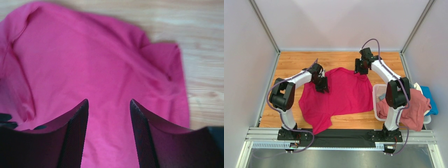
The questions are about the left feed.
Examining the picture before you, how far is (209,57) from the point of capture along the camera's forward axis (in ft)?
0.643

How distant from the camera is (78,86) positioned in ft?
0.882

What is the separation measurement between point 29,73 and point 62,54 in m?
0.096

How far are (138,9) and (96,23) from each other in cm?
6.7

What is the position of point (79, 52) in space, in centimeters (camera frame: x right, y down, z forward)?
(-5.5, -5.5, 24.3)

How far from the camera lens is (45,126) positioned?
7.6 centimetres

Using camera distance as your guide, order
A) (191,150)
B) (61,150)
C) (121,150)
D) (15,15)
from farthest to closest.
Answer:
(121,150) → (15,15) → (61,150) → (191,150)

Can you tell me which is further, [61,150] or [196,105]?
[196,105]

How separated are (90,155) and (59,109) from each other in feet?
0.457

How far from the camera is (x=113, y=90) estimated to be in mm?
254

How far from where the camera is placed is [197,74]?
20.8 cm

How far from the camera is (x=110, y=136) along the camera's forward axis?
0.967 feet

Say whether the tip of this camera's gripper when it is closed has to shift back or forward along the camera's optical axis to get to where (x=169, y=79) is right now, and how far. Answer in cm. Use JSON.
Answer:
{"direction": "forward", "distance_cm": 3.6}

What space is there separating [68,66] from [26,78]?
0.110 m

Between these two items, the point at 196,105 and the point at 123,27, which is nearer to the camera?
the point at 123,27

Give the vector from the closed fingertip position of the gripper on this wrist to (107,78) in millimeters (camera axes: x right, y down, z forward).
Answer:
(-5, -28, 99)

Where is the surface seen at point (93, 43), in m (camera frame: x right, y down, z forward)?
(-0.029, -0.068, 0.231)

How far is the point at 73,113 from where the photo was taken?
101mm

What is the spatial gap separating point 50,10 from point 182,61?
9.10 inches

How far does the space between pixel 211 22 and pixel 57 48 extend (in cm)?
24.6

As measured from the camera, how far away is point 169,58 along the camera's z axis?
0.620 ft

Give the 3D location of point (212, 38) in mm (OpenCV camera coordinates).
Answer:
(143, -62, 187)

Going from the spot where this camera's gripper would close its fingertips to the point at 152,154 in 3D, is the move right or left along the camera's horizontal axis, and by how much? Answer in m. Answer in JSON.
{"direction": "right", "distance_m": 0.023}

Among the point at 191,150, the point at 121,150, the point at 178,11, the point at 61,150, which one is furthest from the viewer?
the point at 121,150

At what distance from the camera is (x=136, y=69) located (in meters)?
0.207

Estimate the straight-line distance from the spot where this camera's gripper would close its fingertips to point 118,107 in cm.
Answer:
11.9

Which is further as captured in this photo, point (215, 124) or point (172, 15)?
point (215, 124)
